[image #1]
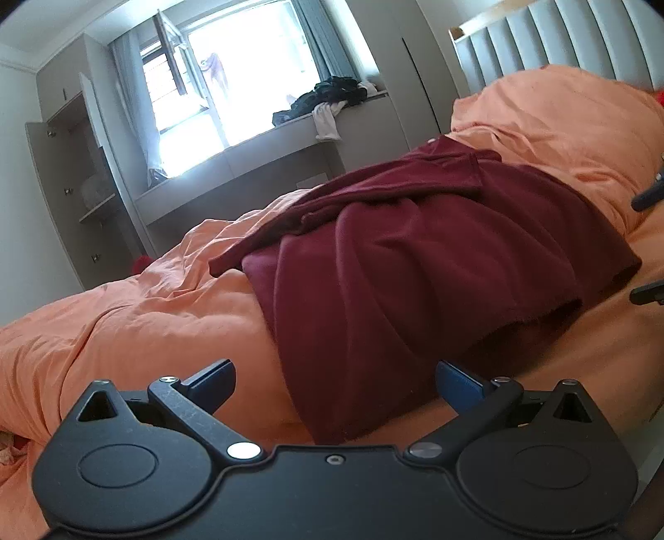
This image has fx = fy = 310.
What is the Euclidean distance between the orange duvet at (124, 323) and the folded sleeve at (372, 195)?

about 10.3 inches

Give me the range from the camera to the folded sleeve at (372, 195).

about 10.5 inches

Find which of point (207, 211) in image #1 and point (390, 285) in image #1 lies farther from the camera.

point (207, 211) in image #1

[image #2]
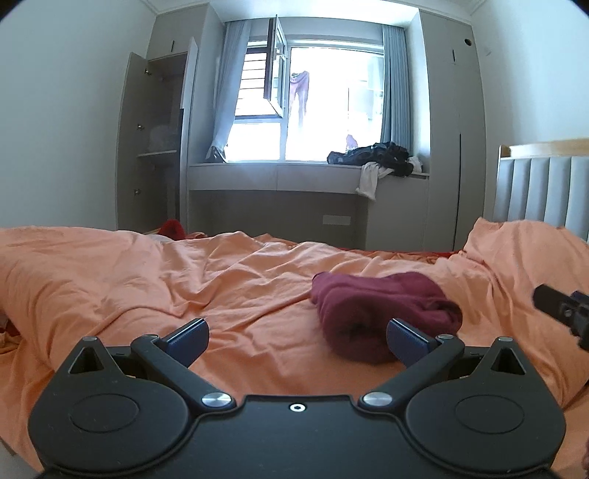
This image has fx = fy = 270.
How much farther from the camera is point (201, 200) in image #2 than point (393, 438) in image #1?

78.5 inches

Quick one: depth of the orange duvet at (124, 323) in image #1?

about 9.7 inches

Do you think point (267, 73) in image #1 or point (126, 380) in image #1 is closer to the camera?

point (126, 380) in image #1

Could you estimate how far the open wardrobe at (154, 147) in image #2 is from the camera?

about 78.7 inches

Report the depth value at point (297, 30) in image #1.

about 83.9 inches

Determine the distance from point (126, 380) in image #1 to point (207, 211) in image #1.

about 91.7 inches

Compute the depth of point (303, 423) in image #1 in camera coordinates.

about 6.6 inches

